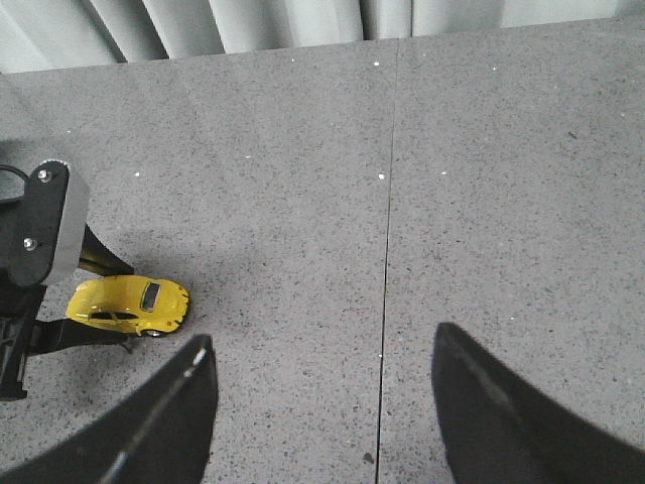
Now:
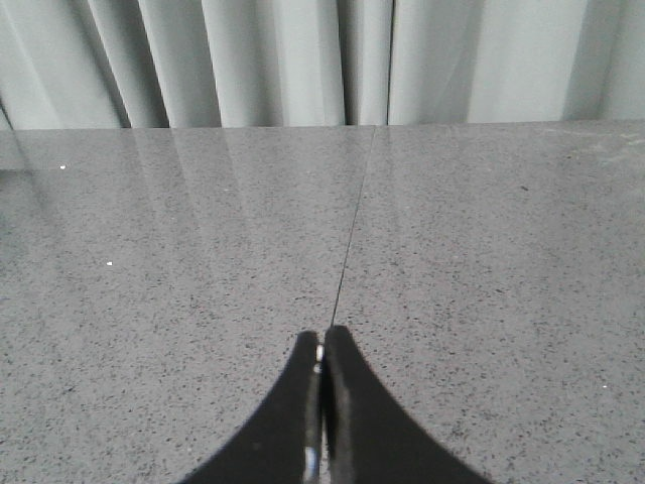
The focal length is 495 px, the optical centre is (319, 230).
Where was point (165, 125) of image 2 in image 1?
[164, 57]
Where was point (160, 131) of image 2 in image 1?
[160, 63]
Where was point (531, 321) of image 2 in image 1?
[581, 329]
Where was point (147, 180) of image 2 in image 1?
[163, 149]
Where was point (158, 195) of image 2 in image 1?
[179, 170]
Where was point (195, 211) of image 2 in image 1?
[222, 192]
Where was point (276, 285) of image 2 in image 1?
[321, 294]
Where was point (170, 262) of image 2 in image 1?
[212, 267]
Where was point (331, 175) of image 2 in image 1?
[357, 128]
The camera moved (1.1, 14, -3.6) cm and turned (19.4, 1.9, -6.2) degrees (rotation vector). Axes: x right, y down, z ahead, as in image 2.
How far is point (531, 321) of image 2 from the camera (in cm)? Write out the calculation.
Match in image 1: (581, 329)
Lens distortion: small
With the camera's turn undone = (581, 329) rotated by (-19.4, -1.9, 6.2) degrees = (574, 553)
Disparity in y = 553 - 321 = 232 px
Pixels from centre = 553 - 230 = 323 px
Depth = (focal length * move down - pixels from centre * move ahead) / disparity = (495 * 14 - 323 * (-3.6)) / 232 = (6930 - (-1162.8)) / 232 = 8092.8 / 232 = 34.9 cm
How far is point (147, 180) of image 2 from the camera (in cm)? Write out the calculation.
Match in image 1: (163, 149)
Lens distortion: small
With the camera's turn undone = (163, 149) rotated by (-19.4, -1.9, 6.2) degrees = (146, 300)
Disparity in y = 300 - 180 = 120 px
Pixels from centre = 300 - 230 = 70 px
Depth = (focal length * move down - pixels from centre * move ahead) / disparity = (495 * 14 - 70 * (-3.6)) / 120 = (6930 - (-252)) / 120 = 7182 / 120 = 59.9 cm
